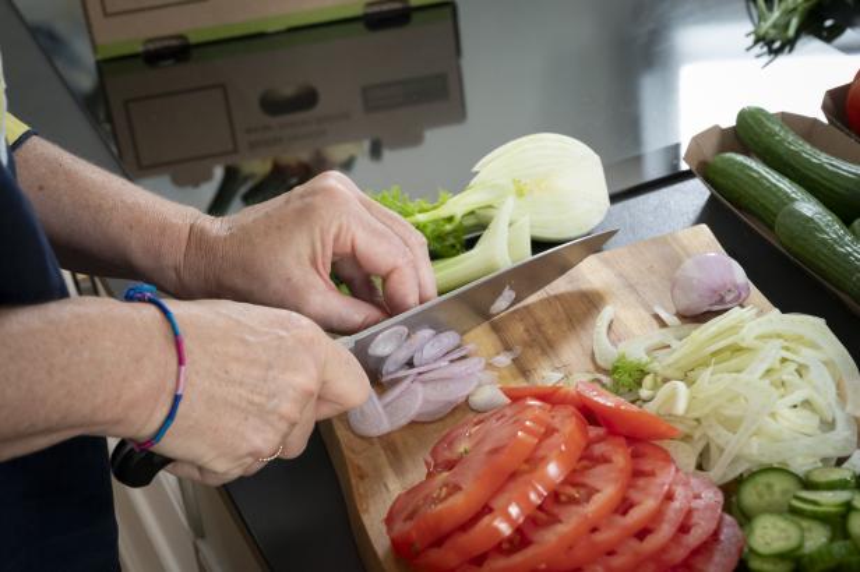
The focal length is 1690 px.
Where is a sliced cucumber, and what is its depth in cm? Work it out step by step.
Pixel: (768, 491)
Edge pixels: (737, 502), (800, 479)
Size in the image = √((800 − 737)² + (502 − 479)²) = 67 px
Physical size ≈ 3.0 cm
Distance from the camera = focal length × physical size ÷ size in the image = 1690 × 3.0 ÷ 67 = 75.7 cm
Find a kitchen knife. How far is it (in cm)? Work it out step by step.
Pixel: (425, 314)
Edge pixels: (115, 473), (613, 230)
Size in the image = √((613 − 115)² + (473 − 230)²) = 554 px
Physical size ≈ 29.2 cm
Distance from the camera = focal length × physical size ÷ size in the image = 1690 × 29.2 ÷ 554 = 89.1 cm
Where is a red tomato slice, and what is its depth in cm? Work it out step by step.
Pixel: (466, 477)
Edge pixels: (393, 546), (543, 403)
Size in the image = √((543 − 393)² + (546 − 403)²) = 207 px
Physical size ≈ 9.4 cm
Distance from the camera = focal length × physical size ÷ size in the image = 1690 × 9.4 ÷ 207 = 76.7 cm
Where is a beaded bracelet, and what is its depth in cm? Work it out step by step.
Pixel: (180, 355)
Edge pixels: (154, 286), (164, 435)
Size in the image = √((164 − 154)² + (435 − 286)²) = 149 px
Physical size ≈ 6.5 cm
Distance from the camera = focal length × physical size ÷ size in the image = 1690 × 6.5 ÷ 149 = 73.7 cm
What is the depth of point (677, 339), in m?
0.89
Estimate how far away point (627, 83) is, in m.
1.13
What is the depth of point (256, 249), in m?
0.84
